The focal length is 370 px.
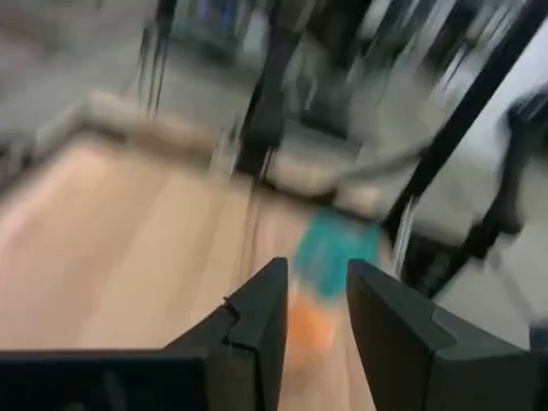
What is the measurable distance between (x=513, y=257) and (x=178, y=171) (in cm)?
247.4

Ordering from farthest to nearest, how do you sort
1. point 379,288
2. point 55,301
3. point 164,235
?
point 164,235 > point 55,301 > point 379,288

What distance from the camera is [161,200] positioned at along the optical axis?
0.606m

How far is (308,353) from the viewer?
1.646 ft

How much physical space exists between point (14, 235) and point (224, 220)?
0.948 ft

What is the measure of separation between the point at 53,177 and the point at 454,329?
62.0cm

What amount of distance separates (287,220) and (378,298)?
0.600 metres

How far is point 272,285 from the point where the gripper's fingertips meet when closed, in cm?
2.9

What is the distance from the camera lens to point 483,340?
5.9 centimetres

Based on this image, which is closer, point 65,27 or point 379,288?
point 379,288

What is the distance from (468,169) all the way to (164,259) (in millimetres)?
3105

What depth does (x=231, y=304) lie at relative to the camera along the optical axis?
0.074 meters

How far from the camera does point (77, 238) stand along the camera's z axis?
50.5 centimetres

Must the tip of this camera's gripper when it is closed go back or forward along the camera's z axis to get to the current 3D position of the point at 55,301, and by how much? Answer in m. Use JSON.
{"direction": "forward", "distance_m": 0.327}

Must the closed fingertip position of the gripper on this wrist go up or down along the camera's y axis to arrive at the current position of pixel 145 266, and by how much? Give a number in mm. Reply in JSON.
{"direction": "down", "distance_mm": 64}

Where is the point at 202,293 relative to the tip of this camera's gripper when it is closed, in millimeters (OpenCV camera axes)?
(-112, 102, 404)

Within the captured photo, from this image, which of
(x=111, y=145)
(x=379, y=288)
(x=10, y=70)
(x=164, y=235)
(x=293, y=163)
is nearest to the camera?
(x=379, y=288)

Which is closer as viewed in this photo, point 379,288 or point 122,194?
point 379,288

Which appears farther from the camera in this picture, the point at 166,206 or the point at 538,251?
the point at 538,251

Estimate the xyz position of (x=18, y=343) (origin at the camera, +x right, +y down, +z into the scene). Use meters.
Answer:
(-0.270, 0.146, 0.394)

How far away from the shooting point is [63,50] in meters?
2.331

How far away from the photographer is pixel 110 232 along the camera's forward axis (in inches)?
20.84

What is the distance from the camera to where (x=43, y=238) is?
1.601 feet

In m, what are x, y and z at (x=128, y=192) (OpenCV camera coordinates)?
(-0.231, -0.021, 0.593)

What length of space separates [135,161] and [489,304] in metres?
2.030

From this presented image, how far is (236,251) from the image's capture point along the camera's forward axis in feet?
1.925

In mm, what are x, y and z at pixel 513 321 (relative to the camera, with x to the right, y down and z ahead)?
(1288, 624, 1929)
